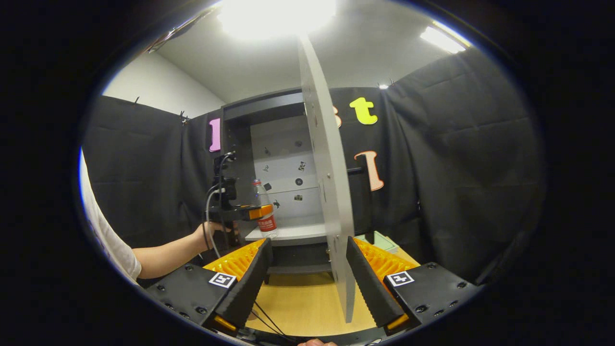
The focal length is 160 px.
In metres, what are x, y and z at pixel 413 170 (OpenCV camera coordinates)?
(0.669, -0.043, 0.812)

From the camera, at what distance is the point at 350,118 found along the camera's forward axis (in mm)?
1018

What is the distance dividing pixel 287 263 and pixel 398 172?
2.946 ft

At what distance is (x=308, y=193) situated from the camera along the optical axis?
2.298 ft

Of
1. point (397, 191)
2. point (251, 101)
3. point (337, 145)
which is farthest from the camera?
point (397, 191)

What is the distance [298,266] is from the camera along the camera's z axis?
480 mm

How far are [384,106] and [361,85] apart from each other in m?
0.488

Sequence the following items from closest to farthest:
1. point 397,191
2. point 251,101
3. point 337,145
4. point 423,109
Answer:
point 337,145, point 251,101, point 423,109, point 397,191

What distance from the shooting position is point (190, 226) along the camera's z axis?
720mm

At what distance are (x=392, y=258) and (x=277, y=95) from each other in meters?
0.600

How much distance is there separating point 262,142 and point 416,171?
913mm

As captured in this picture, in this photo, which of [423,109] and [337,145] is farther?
[423,109]

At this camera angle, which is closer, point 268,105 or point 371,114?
point 268,105

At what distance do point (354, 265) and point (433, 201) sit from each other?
0.848m

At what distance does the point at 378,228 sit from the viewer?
92.2 centimetres

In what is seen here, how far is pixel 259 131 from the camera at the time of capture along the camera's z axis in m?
0.712

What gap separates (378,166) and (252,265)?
40.22 inches

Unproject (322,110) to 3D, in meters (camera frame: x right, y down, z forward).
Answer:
(0.014, -0.074, 0.139)

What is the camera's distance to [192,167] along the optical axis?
781 millimetres

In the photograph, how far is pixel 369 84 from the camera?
119.6cm

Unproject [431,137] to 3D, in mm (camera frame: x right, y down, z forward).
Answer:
(700, -253, 646)

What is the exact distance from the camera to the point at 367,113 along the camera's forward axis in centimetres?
101.3

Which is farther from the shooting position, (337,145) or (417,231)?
(417,231)
